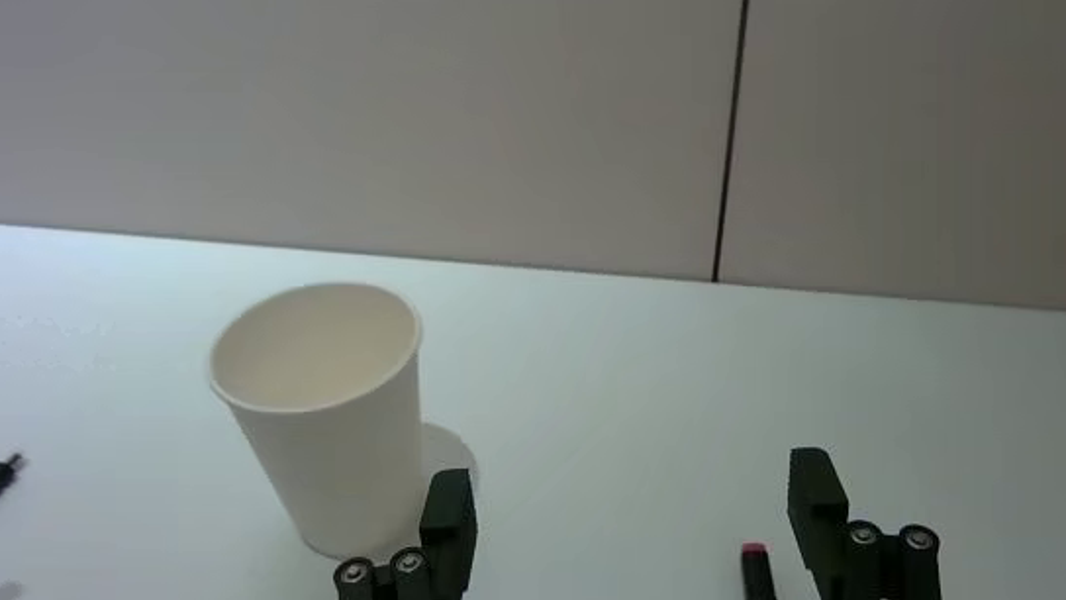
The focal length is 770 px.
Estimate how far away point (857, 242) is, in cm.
52.1
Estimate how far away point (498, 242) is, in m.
0.57
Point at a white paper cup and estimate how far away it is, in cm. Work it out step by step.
Pixel: (324, 412)
Edges: (262, 466), (417, 374)
Size in the image = √((417 - 262)² + (466 - 374)²) = 180 px
Real size ≈ 7.7 cm
Distance = focal length × real size / size in the image = 770 × 7.7 / 180 = 32.9 cm
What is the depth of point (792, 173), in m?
0.50
